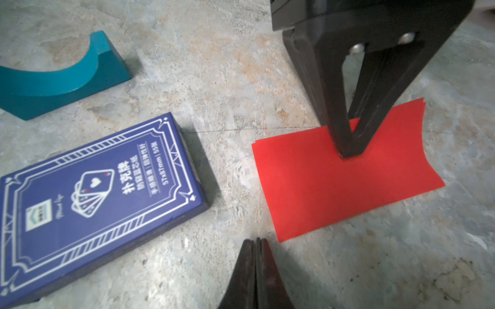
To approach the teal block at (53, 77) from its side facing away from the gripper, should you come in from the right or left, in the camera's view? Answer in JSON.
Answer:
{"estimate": "left"}
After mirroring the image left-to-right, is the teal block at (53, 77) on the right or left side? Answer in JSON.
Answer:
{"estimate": "right"}
